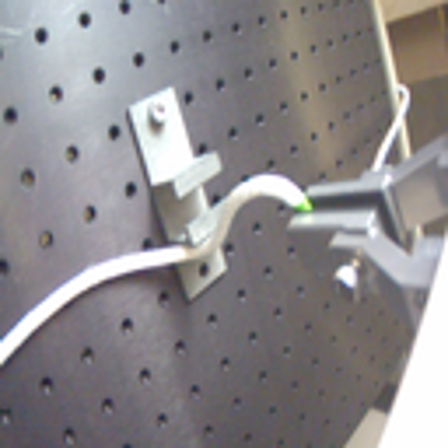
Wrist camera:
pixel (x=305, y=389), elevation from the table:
0.000 metres
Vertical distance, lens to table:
0.184 metres
